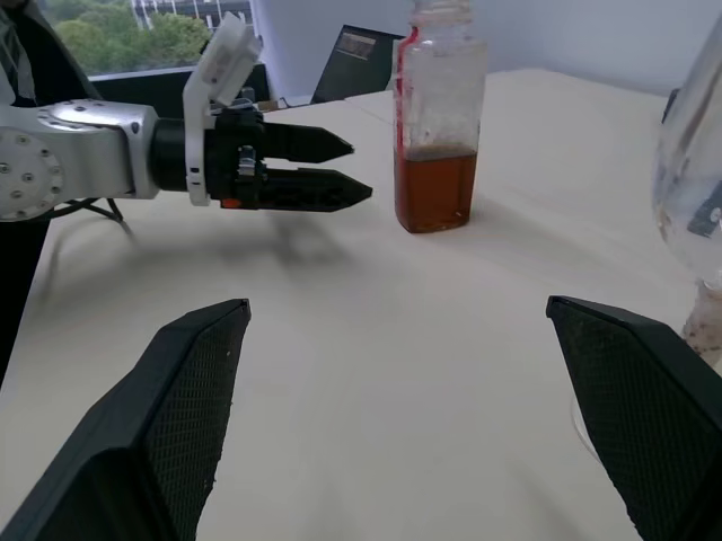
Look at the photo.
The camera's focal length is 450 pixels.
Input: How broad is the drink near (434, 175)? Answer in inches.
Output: 2.5
